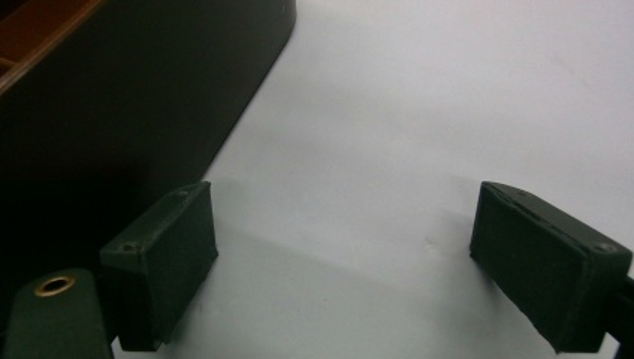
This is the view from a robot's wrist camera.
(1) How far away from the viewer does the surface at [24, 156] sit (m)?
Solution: About 0.082 m
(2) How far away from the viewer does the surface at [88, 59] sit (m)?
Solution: About 0.090 m
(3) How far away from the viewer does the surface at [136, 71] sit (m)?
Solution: About 0.106 m
